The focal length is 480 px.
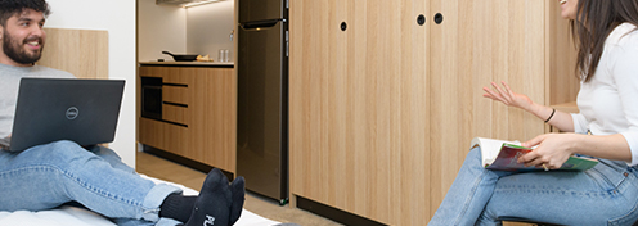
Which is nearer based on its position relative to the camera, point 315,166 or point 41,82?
point 41,82

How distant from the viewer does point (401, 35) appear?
7.42 ft

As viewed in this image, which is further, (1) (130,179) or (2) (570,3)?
(2) (570,3)

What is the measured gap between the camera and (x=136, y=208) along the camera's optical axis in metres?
1.21

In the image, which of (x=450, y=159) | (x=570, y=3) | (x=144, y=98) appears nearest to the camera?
(x=570, y=3)

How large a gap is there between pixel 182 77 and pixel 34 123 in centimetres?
265

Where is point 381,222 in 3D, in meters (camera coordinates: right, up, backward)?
(0.31, -0.54, -2.44)

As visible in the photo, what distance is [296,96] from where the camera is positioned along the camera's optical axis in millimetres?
2843

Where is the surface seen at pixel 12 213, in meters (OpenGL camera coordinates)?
(-0.79, -0.26, -1.20)

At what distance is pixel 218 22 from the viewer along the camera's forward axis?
4.35 meters

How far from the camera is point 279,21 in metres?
2.89

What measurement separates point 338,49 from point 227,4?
2.00m

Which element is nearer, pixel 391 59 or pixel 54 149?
pixel 54 149

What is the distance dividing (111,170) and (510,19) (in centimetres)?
154

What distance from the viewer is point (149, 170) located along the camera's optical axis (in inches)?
154

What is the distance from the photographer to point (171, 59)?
4757 mm

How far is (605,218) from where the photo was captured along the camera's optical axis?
1329 millimetres

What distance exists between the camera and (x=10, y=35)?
5.49 feet

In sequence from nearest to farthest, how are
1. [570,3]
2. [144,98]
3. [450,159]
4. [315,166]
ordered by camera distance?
[570,3] → [450,159] → [315,166] → [144,98]

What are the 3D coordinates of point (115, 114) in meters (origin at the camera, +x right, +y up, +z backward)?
(-0.66, -0.01, -1.52)

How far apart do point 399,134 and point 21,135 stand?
1.57 metres

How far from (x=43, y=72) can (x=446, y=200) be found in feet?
4.99

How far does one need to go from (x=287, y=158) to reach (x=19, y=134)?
6.16 ft
